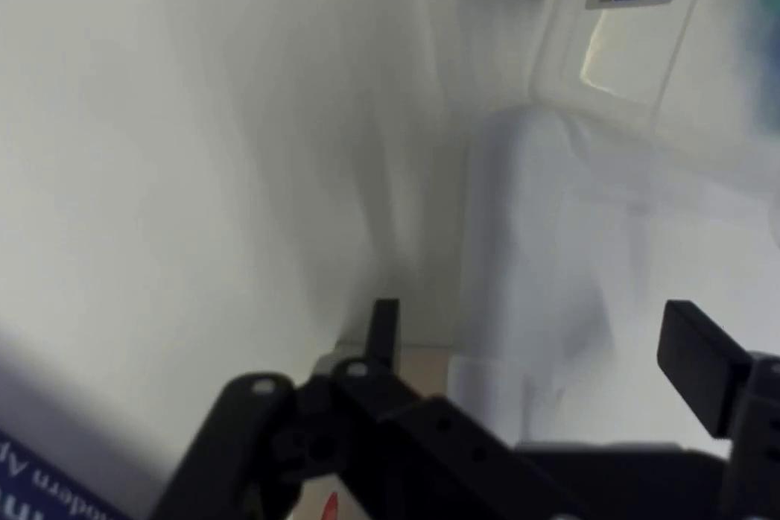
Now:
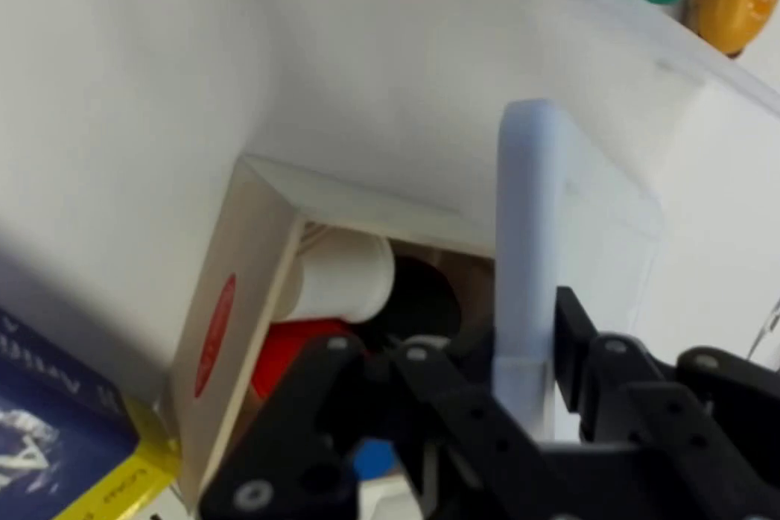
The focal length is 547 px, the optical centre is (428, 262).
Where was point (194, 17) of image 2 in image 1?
[332, 216]
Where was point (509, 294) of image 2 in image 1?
moved
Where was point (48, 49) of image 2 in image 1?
[191, 262]
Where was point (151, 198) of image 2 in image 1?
hidden
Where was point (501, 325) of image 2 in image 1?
moved
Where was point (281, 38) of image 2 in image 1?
[415, 225]
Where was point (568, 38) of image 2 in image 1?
[718, 190]
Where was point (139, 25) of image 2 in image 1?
[278, 230]
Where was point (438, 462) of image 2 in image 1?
on the gripper
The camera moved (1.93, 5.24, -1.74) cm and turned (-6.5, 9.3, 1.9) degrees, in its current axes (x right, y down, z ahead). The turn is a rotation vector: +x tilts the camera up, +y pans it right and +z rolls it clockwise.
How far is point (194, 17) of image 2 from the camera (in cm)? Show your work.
Match in image 1: (332, 216)
Lens distortion: small
Corrected for the turn = (332, 216) rotated by (6.5, -9.3, -1.9) degrees = (232, 154)
Parallax in y = 154 - 17 = 137 px
Pixels from centre = 154 - 262 = -108 px
Depth = (focal length * move down - pixels from centre * move ahead) / parallax = (547 * 5.24 - (-108) * (-1.74)) / 137 = (2866.28 - 187.92) / 137 = 2678.36 / 137 = 19.6 cm
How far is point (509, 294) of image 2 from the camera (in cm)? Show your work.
Match in image 1: it moved, so can't triangulate
Estimated depth: about 13.9 cm
